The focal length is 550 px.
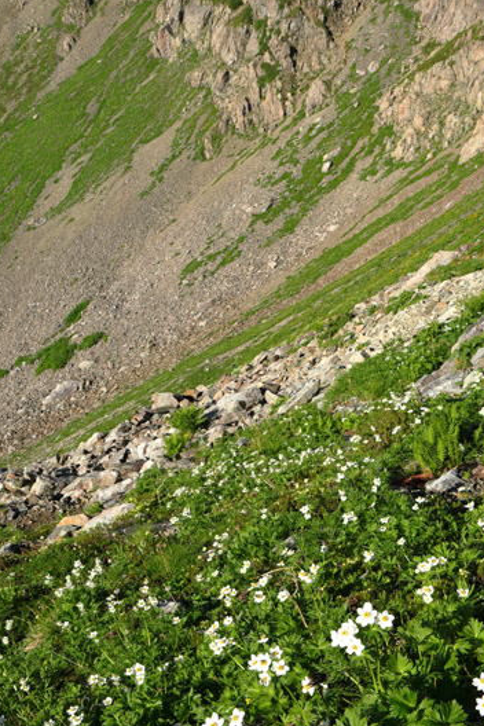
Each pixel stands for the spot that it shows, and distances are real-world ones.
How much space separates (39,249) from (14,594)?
65.7 m

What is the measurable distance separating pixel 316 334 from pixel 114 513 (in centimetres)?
1392

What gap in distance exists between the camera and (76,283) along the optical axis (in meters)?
58.5

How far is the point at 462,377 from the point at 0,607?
9840 mm

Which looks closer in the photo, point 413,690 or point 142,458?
point 413,690

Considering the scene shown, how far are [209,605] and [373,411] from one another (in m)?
6.29

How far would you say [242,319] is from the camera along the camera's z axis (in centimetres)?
4157

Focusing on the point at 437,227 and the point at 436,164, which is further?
the point at 436,164

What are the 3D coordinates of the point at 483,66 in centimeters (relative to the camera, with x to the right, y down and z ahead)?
(2109, -2604, 5129)

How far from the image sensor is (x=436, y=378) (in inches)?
507

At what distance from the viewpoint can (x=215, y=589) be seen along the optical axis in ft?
23.7

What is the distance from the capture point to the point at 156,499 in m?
12.8

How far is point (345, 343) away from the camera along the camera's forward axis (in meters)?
21.0

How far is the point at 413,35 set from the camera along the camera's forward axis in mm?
66029

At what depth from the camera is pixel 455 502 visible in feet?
24.2

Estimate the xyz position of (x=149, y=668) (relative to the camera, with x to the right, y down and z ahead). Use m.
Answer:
(-1.00, 3.28, 5.75)

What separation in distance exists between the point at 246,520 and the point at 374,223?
4114 cm

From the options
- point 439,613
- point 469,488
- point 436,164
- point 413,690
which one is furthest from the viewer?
point 436,164

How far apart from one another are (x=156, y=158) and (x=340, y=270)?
44.1 metres

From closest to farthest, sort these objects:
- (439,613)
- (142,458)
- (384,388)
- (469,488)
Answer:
(439,613) < (469,488) < (384,388) < (142,458)

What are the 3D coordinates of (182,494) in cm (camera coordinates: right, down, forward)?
(-133, 288, 1193)

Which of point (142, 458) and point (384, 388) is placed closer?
point (384, 388)

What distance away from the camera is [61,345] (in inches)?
1869
